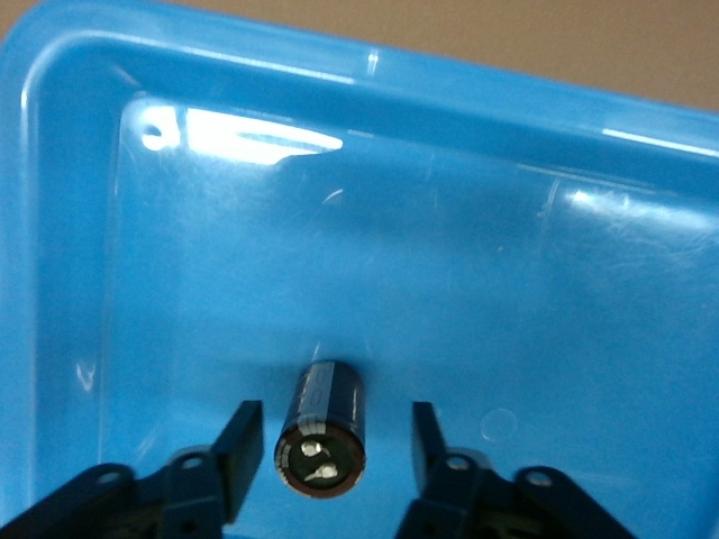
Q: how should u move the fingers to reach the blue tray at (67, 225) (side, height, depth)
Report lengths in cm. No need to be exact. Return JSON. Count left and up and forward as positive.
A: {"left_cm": 9, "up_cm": 8, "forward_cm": -1}
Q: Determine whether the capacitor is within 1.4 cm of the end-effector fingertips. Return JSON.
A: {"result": false}
